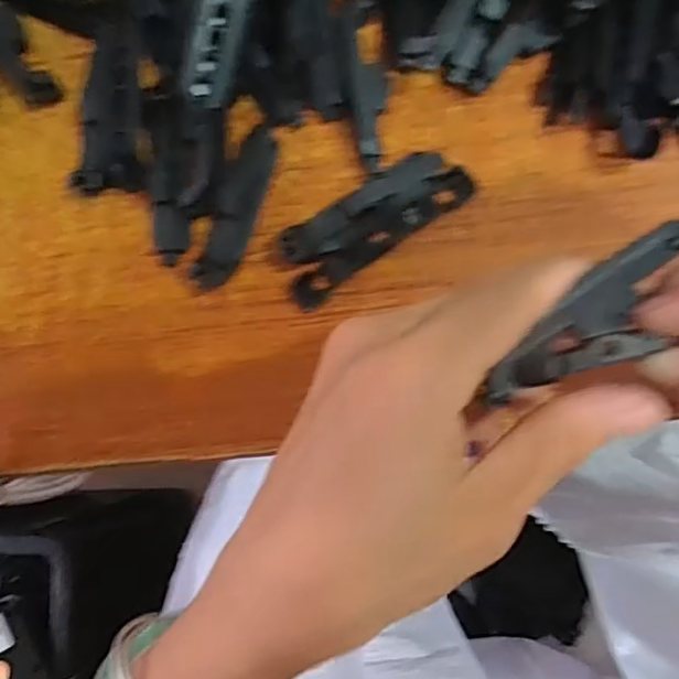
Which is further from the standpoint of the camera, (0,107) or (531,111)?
(0,107)

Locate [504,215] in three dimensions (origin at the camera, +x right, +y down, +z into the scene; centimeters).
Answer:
(6.9, -5.2, 26.2)

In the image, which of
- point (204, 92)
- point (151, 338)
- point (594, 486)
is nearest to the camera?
point (204, 92)

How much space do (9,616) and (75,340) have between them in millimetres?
413

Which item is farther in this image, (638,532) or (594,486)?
(594,486)

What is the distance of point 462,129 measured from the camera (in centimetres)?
26.7

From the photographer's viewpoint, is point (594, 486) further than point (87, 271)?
Yes

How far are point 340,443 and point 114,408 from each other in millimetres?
161

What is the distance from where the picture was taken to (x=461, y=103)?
0.267 m

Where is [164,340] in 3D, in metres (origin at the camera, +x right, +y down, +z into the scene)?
(-0.076, 0.000, 0.275)

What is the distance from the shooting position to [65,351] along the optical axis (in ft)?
0.912

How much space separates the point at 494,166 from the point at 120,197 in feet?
0.539

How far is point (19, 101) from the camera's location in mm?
294

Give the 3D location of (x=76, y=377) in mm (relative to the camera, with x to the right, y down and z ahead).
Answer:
(-115, 17, 276)

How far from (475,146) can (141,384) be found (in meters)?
0.175

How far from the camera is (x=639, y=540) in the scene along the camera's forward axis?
0.916 feet

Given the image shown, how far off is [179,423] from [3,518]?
0.508 metres

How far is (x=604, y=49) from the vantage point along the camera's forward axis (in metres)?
0.239

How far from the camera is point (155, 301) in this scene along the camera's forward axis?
0.909ft

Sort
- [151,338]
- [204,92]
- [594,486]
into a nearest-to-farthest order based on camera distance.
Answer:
1. [204,92]
2. [151,338]
3. [594,486]

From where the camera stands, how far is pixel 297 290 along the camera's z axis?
0.870ft

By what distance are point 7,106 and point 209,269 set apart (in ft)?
0.433

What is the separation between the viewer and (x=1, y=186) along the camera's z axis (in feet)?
0.955
